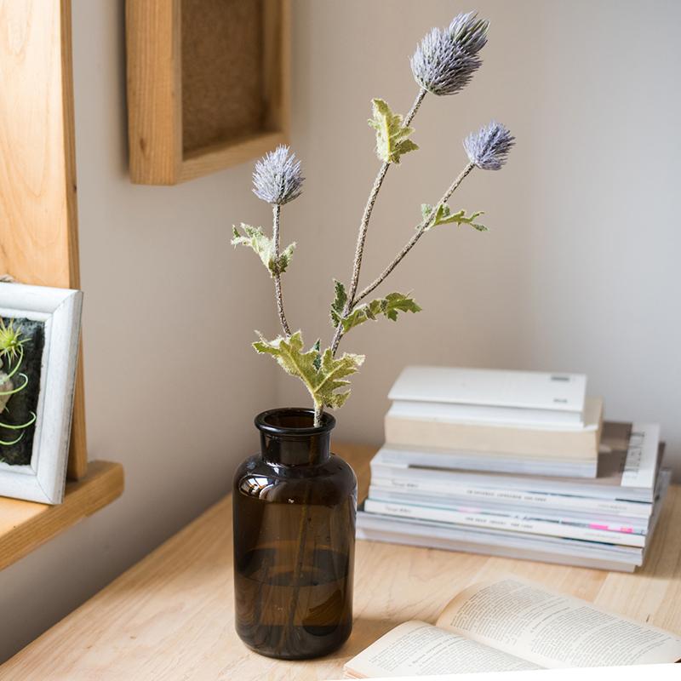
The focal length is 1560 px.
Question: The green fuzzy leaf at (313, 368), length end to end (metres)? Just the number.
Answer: 0.08

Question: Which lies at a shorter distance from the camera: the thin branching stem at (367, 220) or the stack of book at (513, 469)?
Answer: thin branching stem

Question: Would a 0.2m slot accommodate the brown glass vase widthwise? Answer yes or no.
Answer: yes

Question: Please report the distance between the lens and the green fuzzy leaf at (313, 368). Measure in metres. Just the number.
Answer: 1.23

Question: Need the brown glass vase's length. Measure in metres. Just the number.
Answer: 0.20

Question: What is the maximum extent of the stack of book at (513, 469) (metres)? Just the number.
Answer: 0.27

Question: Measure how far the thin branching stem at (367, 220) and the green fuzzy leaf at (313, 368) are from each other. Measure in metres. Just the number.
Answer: 0.12

